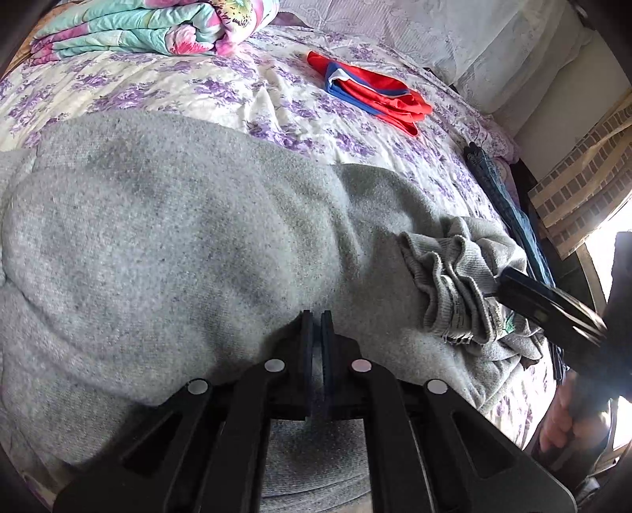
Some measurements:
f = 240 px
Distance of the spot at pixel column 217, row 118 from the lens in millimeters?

161 millimetres

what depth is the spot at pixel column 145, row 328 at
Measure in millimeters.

68 millimetres

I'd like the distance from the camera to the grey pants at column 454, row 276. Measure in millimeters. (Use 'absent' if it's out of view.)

142 millimetres

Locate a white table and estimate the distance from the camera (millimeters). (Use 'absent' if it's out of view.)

absent

